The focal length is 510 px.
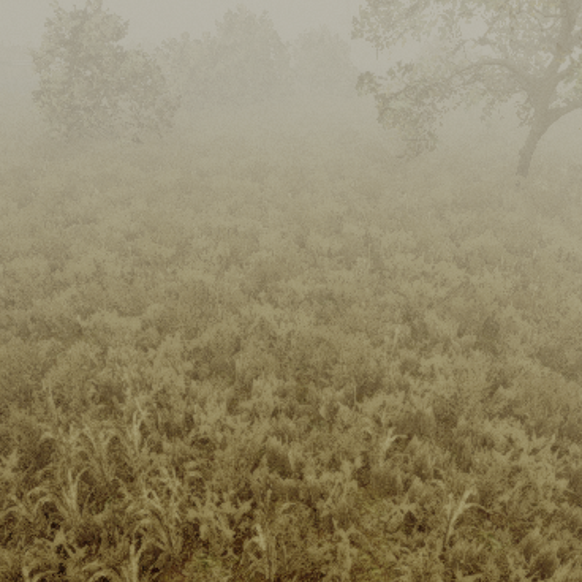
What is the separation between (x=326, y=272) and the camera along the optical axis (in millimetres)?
8034

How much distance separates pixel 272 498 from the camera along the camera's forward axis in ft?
14.3

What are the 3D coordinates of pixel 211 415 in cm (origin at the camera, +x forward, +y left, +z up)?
(460, 72, -115)

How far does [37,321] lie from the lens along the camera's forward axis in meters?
6.89

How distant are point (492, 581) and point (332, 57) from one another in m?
23.6

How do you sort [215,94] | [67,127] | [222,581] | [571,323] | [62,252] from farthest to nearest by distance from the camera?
[215,94] > [67,127] > [62,252] > [571,323] > [222,581]

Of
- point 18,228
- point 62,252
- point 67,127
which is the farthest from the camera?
point 67,127

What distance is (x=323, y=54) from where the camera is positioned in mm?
23948

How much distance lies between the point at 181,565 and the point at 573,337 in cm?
500

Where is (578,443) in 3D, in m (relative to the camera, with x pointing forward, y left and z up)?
(4.74, -2.89, -1.53)

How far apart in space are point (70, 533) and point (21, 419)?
166 centimetres

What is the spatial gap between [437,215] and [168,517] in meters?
8.61

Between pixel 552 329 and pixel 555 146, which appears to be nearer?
pixel 552 329

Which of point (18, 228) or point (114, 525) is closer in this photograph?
point (114, 525)

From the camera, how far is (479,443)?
181 inches

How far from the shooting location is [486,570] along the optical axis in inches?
128

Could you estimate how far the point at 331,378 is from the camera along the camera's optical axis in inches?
215

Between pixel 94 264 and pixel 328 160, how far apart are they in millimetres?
8477

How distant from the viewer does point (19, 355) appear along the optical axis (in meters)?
5.63

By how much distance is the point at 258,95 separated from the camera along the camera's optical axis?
22.0 m

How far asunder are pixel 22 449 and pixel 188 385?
1.68m

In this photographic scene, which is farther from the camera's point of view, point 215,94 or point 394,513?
point 215,94

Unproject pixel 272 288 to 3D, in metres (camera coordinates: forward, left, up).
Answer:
(7.44, 0.24, 0.00)
